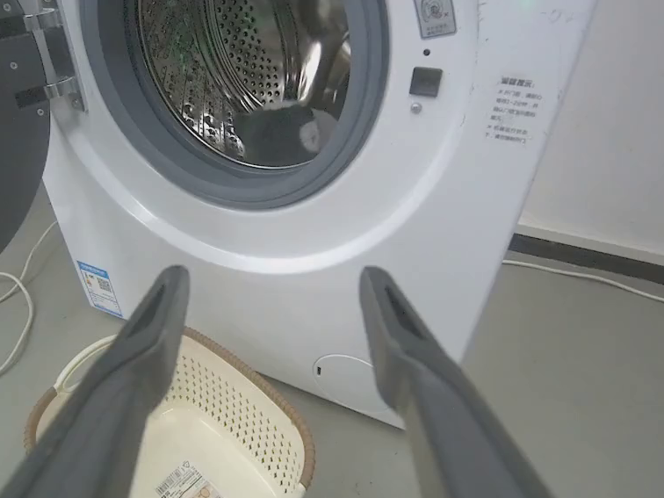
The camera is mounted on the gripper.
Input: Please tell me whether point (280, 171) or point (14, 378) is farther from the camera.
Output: Given point (280, 171) and point (14, 378), the farther one from the lens is point (14, 378).
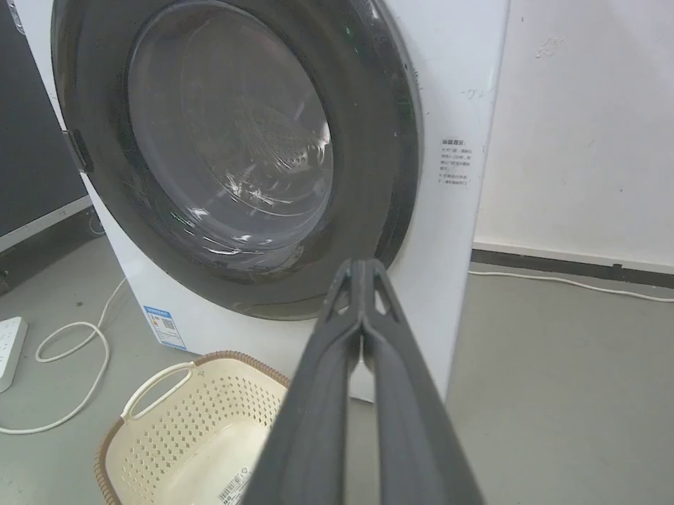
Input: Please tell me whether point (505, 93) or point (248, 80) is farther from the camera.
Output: Given point (505, 93) and point (248, 80), the farther one from the lens is point (505, 93).
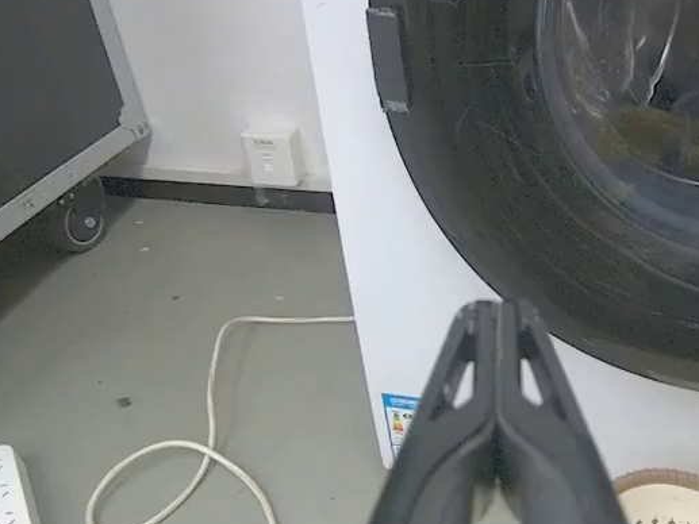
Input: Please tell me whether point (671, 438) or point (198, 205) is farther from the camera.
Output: Given point (671, 438) and point (198, 205), the farther one from the lens is point (198, 205).
